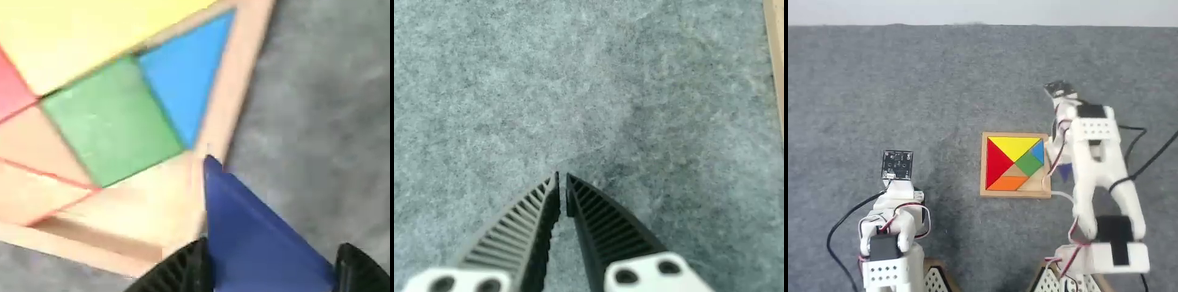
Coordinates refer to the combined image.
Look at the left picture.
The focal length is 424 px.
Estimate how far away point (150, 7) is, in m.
0.136
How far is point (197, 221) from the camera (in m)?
0.166
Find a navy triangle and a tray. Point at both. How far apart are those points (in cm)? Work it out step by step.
Navy triangle: at (256, 254), depth ≈ 12.3 cm
Tray: at (251, 67), depth ≈ 14.3 cm
Difference in the image plane ≈ 6.0 cm
Depth difference = 14.3 - 12.3 = 2.0 cm
Distance = √(difference in the image plane² + depth difference²) = √(6.0² + 2.0²) = 6.3 cm
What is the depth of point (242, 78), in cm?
14.3
